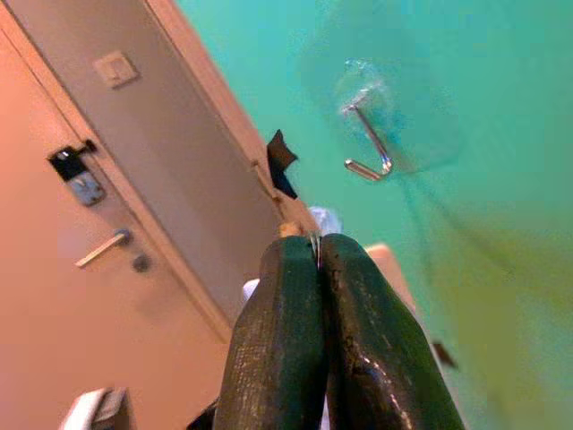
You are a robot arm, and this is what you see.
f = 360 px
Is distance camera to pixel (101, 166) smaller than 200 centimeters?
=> Yep.
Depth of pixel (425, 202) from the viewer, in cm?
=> 12.2 centimeters.
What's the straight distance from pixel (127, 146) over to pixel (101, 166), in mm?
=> 82 millimeters.
